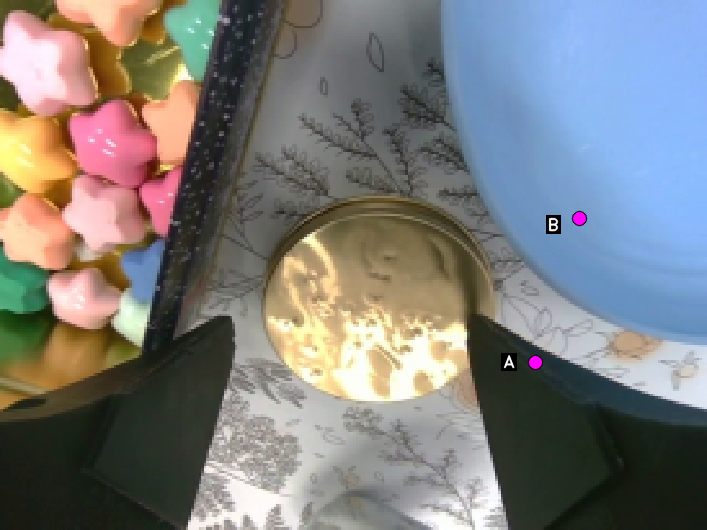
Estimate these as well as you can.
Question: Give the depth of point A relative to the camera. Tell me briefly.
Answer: Approximately 100 millimeters.

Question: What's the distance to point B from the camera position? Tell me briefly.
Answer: 133 millimeters or so.

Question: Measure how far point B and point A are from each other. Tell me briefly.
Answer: approx 57 millimeters

